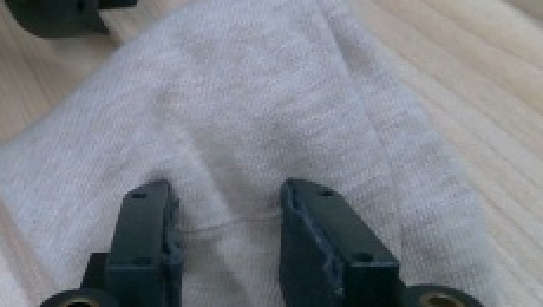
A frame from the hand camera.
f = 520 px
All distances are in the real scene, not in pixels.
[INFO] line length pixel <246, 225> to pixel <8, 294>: 6.3 cm
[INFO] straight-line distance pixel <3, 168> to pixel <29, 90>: 5.1 cm
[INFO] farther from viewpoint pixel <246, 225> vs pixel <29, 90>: Pixel <29, 90>
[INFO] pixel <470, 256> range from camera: 10.3 cm
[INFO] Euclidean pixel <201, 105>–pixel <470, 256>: 5.8 cm
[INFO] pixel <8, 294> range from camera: 11.1 cm
